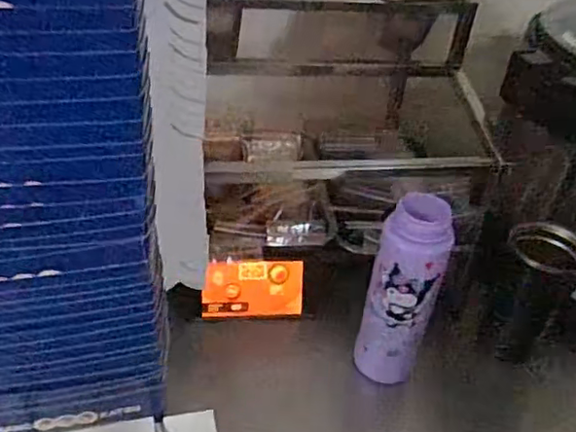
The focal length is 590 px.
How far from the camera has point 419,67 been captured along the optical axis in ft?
2.519

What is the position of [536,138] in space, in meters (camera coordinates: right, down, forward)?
(0.295, -0.092, 0.697)

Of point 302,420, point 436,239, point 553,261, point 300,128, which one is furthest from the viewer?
point 300,128

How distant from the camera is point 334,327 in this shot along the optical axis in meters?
0.727

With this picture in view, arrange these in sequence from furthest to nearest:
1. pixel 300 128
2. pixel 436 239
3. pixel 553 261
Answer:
pixel 300 128 → pixel 553 261 → pixel 436 239

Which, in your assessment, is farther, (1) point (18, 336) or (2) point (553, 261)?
(2) point (553, 261)

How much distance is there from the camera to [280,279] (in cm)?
71.3

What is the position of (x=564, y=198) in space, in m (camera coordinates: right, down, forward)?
(0.338, -0.022, 0.716)

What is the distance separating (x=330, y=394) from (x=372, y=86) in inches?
16.22

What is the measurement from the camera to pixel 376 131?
82.5cm

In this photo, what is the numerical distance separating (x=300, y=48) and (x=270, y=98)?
8.3cm

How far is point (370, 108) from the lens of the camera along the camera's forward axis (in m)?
0.819

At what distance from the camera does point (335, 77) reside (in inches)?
32.23

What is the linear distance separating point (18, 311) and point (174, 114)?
0.211m

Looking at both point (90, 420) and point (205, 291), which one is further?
point (205, 291)

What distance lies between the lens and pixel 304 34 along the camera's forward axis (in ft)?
2.630

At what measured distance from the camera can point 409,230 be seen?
0.557 metres

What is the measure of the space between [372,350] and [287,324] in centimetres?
14.5

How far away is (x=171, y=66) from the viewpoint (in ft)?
1.613

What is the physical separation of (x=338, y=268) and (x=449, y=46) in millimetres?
307

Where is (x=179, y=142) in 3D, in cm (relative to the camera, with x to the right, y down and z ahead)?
(-10.0, -6.7, 53.8)

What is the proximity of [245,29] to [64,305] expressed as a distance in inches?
18.52

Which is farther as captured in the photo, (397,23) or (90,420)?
(397,23)
